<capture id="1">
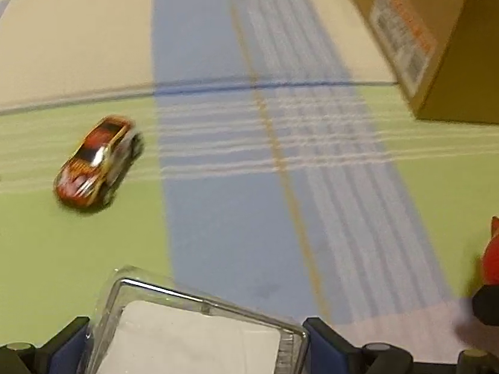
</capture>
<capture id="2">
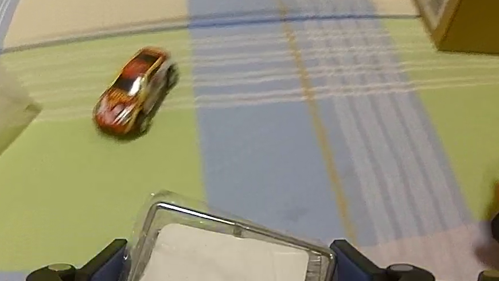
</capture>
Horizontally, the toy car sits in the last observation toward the left.
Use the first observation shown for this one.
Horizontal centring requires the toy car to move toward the right.
